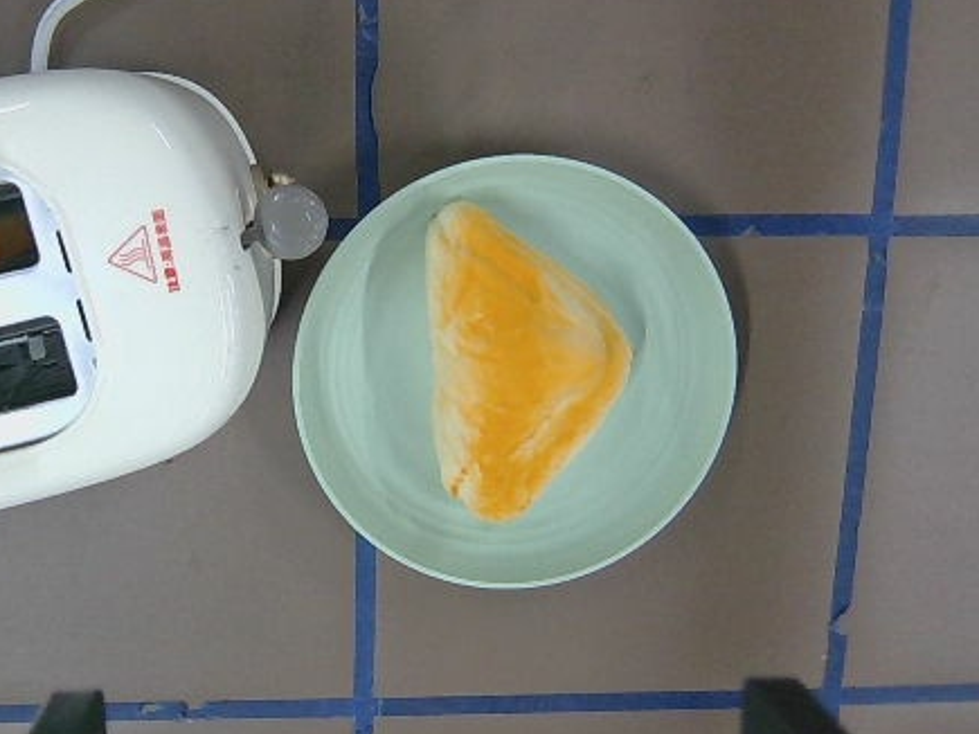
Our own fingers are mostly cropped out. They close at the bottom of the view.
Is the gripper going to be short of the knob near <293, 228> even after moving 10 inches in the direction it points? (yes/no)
no
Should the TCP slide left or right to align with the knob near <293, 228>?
left
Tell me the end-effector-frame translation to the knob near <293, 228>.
left by 1.1 inches, up by 2.9 inches and forward by 7.2 inches
